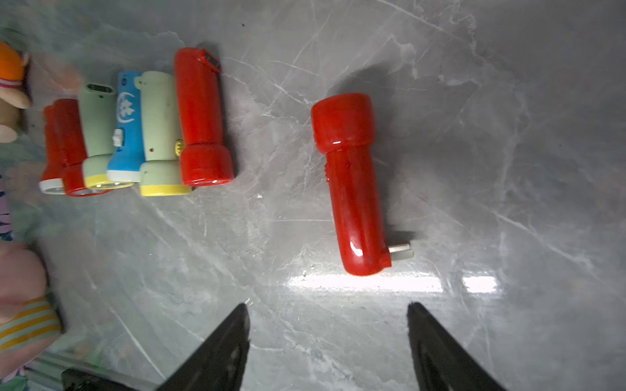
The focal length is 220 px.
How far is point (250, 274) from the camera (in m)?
0.239
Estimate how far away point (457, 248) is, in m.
0.164
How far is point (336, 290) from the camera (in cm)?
20.2
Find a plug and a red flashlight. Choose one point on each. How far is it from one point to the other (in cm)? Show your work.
Plug: pixel (401, 252), depth ~ 17.6 cm
Red flashlight: pixel (351, 189), depth ~ 15.4 cm
Difference in the image plane ~ 6.3 cm
Depth difference = 17.6 - 15.4 = 2.2 cm
Straight-line distance = sqrt(difference in the image plane**2 + depth difference**2) = sqrt(6.3**2 + 2.2**2) = 6.7 cm
